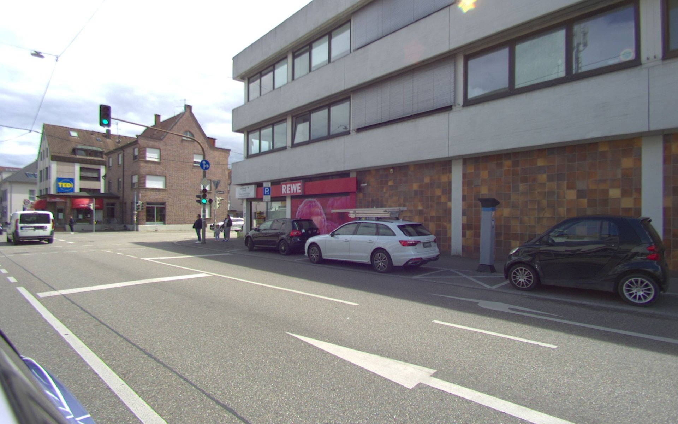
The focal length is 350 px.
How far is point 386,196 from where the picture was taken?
14994 mm

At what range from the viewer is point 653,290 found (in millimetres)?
5994

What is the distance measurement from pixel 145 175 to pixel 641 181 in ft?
135

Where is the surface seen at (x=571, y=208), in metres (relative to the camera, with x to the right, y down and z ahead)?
(6.76, -0.05, 9.99)

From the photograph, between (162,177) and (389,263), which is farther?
(162,177)

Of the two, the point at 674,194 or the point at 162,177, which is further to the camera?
the point at 162,177

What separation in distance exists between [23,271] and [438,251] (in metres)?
11.6

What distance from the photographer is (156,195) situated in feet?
129

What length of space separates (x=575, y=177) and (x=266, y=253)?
1111 centimetres

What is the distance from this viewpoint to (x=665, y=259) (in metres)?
5.87

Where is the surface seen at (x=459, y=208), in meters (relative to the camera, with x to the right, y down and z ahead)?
(4.47, -0.06, 12.51)

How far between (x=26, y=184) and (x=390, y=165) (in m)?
77.0

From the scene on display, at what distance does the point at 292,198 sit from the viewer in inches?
792

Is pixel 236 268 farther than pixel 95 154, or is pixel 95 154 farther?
pixel 95 154

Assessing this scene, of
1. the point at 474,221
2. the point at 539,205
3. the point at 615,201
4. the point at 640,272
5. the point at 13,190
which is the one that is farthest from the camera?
the point at 13,190

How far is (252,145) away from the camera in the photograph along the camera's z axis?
24.4m

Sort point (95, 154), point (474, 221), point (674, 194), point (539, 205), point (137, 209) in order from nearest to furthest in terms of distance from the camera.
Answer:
point (674, 194) → point (539, 205) → point (474, 221) → point (137, 209) → point (95, 154)

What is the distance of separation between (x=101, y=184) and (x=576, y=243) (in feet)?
207

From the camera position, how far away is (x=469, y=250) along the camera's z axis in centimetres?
1222

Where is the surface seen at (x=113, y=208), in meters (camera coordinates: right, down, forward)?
(-26.43, -0.28, 42.37)

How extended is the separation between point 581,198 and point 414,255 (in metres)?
5.10

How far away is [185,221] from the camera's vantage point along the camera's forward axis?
136ft

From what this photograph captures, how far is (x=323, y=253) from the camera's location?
11382mm
